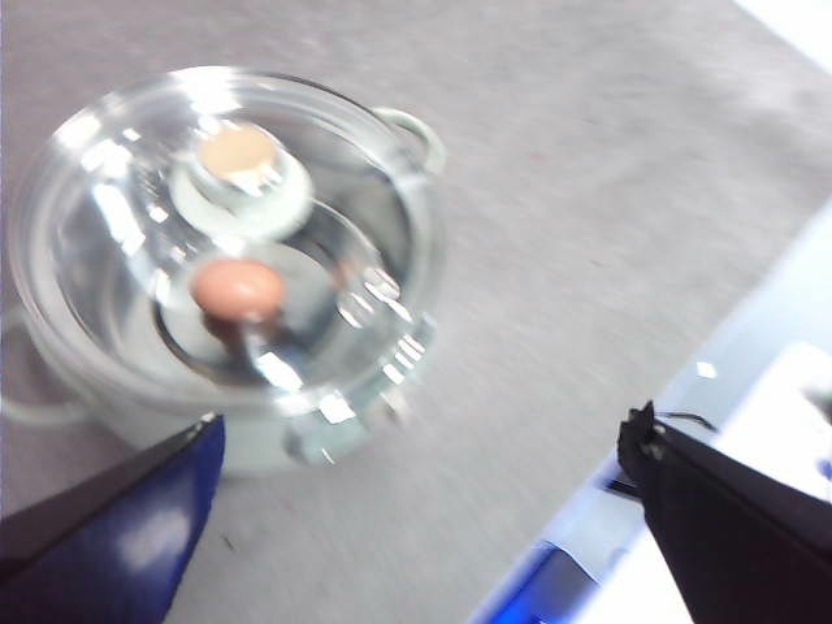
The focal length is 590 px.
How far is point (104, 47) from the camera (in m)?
0.56
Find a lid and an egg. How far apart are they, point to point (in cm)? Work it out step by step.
Lid: at (224, 237), depth ≈ 31.1 cm
Egg: at (235, 289), depth ≈ 32.7 cm
Gap in the image plane ≈ 2.7 cm
Depth gap = 32.7 − 31.1 = 1.6 cm
Total distance = √(gap in the image plane² + depth gap²) = √(2.7² + 1.6²) = 3.1 cm
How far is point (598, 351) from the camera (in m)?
0.52
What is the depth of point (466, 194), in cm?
57.3
